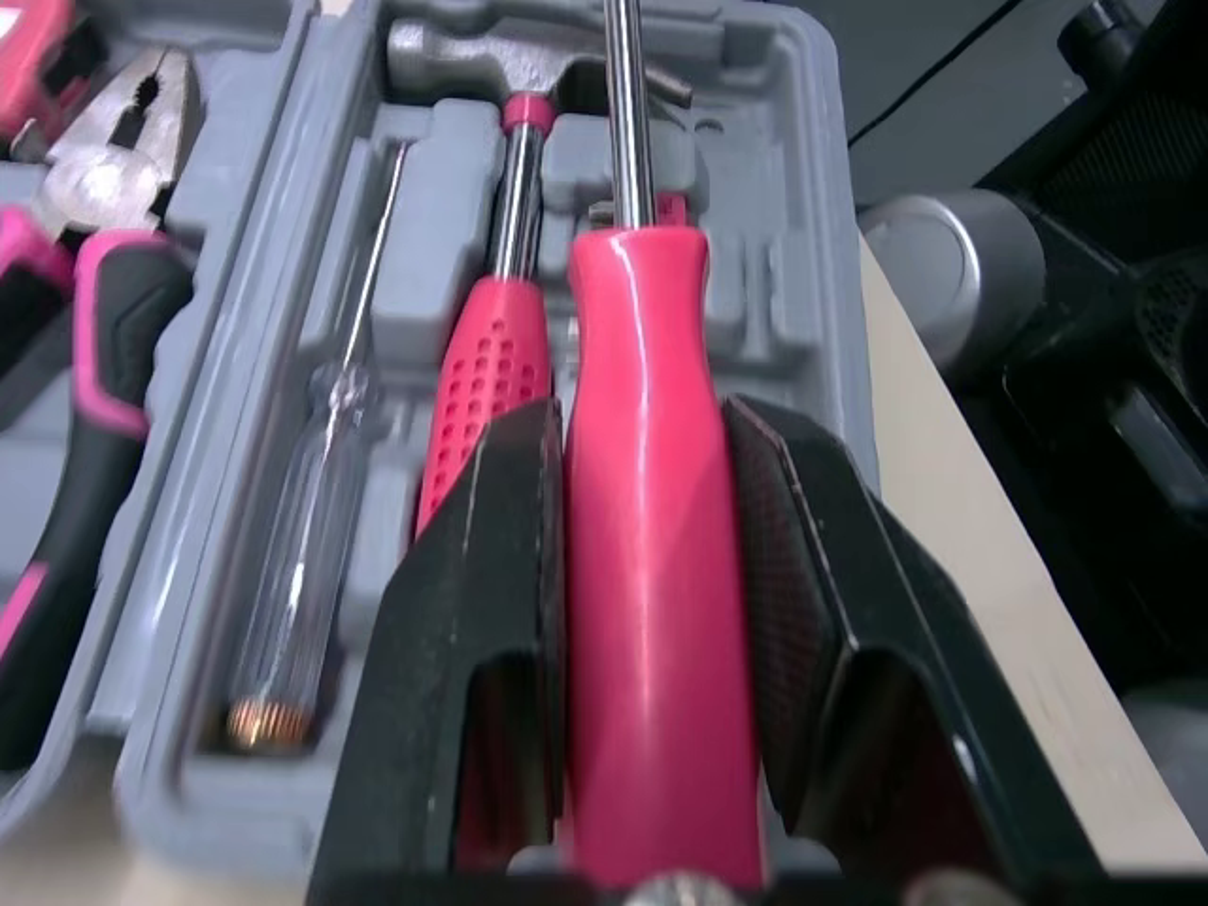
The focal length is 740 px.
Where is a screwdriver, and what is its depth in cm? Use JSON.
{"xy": [278, 669], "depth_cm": 11.5}
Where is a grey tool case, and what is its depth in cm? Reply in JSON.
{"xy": [278, 197], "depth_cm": 14.7}
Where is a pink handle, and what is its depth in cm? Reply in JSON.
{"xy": [665, 772], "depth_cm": 6.9}
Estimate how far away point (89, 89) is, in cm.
17.1
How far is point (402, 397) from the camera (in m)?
0.142
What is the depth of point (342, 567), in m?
0.125
